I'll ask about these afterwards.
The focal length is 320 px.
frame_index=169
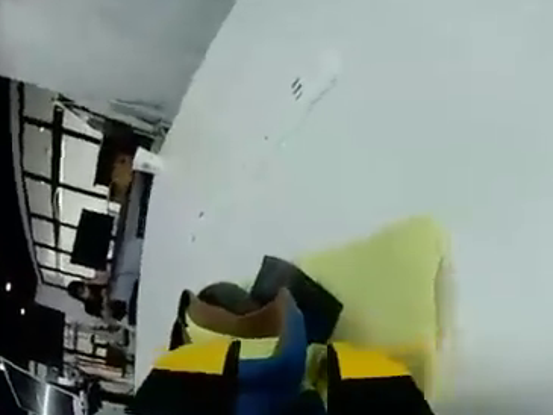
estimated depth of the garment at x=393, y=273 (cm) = 12.7
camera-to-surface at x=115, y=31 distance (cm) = 197.5
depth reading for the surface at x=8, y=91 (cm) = 249.6
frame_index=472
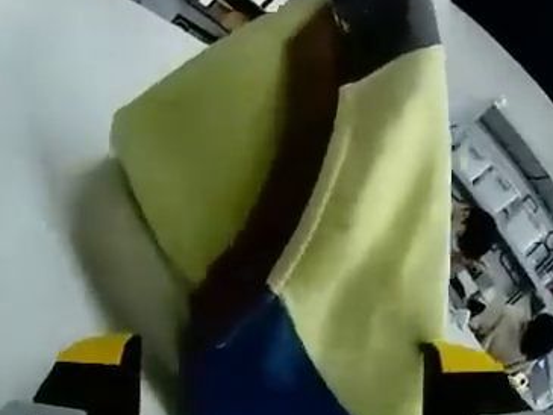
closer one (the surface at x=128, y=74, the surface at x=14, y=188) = surface at x=14, y=188
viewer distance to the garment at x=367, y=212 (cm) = 12.4
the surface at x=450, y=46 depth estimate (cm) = 233.2
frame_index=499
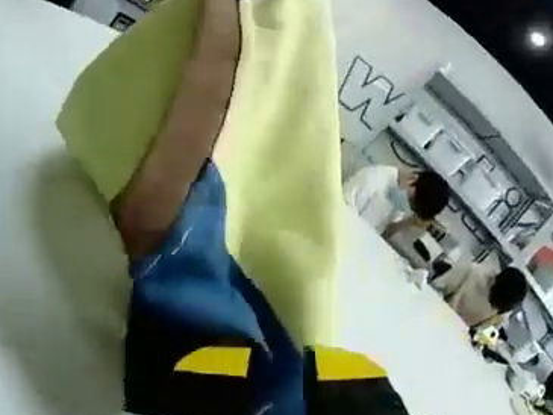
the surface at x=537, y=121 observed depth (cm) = 224.8
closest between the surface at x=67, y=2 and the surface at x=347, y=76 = surface at x=67, y=2
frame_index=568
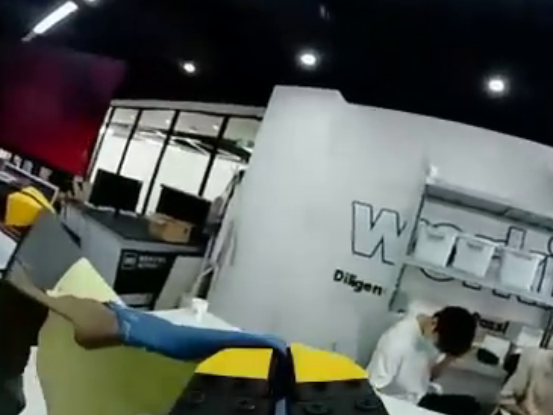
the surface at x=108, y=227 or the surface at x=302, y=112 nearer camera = surface at x=108, y=227
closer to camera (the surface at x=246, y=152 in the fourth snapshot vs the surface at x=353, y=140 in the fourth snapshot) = surface at x=353, y=140 in the fourth snapshot
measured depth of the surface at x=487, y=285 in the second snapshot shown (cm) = 218.5
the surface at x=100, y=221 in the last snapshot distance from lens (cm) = 246.5
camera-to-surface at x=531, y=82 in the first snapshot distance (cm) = 8.9
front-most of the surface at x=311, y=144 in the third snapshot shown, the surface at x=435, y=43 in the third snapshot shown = surface at x=311, y=144 in the third snapshot shown
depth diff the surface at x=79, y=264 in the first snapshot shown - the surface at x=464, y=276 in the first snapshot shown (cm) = 234.0
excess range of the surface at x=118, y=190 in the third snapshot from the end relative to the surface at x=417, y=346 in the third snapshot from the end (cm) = 5.7
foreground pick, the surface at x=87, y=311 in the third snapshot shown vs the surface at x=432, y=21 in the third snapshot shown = surface at x=87, y=311 in the third snapshot shown
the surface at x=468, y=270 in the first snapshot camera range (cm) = 10.3
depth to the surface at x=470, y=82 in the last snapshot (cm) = 247.7
